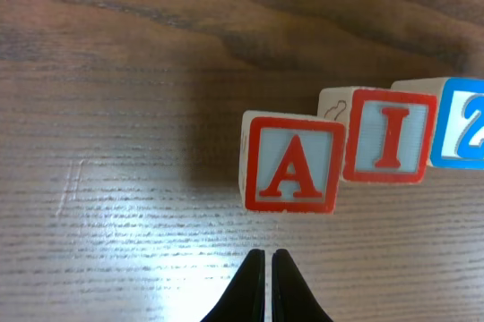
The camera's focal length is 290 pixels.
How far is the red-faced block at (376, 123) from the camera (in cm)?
9.0
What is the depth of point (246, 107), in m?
0.112
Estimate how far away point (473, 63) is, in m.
0.123
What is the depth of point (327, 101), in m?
0.106
